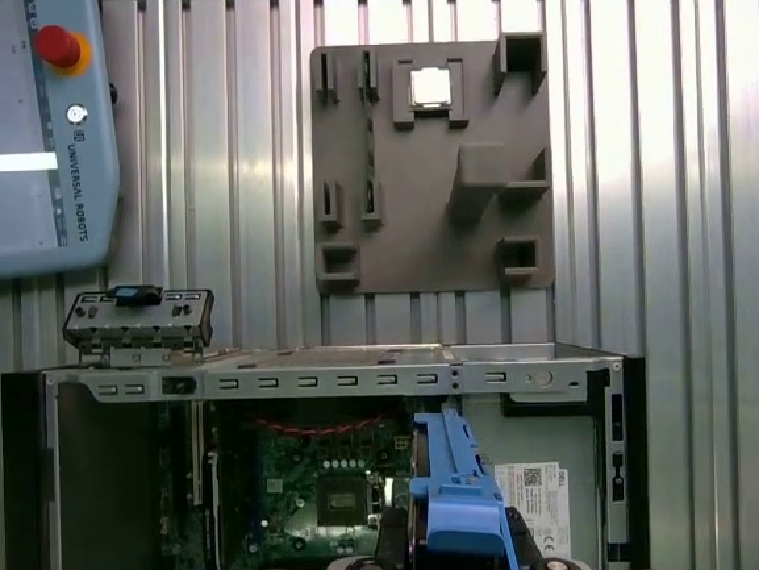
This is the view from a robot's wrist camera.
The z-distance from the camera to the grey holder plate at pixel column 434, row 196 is 0.45 m.
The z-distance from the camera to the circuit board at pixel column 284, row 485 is 0.44 m.
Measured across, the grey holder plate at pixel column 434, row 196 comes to 0.20 m.
